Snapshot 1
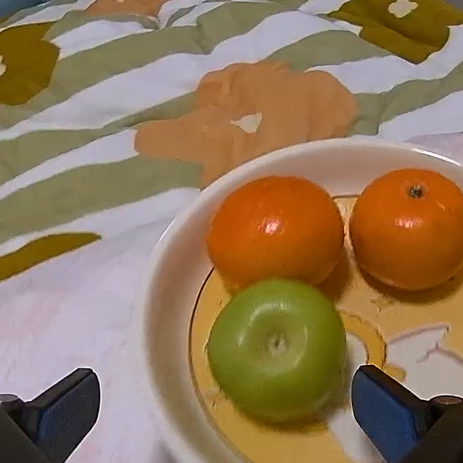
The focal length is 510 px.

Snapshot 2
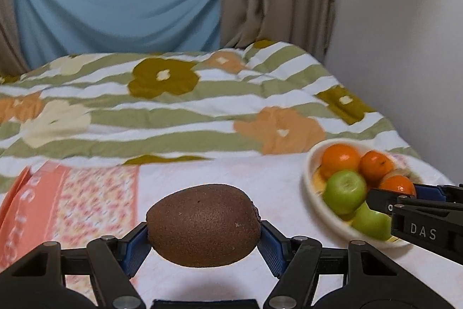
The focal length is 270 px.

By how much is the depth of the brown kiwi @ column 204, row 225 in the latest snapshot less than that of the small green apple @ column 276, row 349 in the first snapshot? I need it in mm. 50 mm
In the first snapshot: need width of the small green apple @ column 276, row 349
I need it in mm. 53 mm
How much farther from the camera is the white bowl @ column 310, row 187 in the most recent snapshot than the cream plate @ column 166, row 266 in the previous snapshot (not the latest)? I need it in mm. 67 mm
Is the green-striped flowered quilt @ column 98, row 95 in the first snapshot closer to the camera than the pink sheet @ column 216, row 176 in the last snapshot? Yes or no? No
